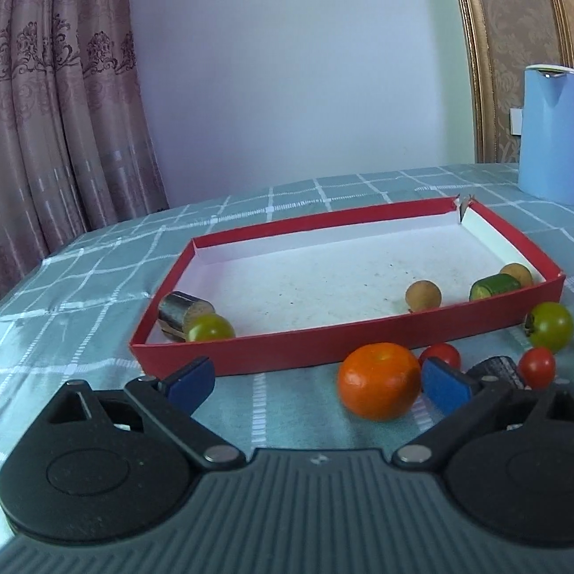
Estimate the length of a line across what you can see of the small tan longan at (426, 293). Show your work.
Physical size ≈ 2.5 cm
Edges: (405, 298), (440, 291)
Size in the image = √((440 - 405)² + (298 - 291)²) = 36 px
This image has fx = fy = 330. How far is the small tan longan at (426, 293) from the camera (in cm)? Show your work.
Distance = focal length · physical size / size in the image = 330 · 2.5 / 36 = 22.9 cm
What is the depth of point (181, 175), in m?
1.195
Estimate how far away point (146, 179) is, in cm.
115.8
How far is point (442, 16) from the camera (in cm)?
76.4
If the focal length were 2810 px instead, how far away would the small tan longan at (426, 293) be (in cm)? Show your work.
Distance = focal length · physical size / size in the image = 2810 · 2.5 / 36 = 195.1 cm
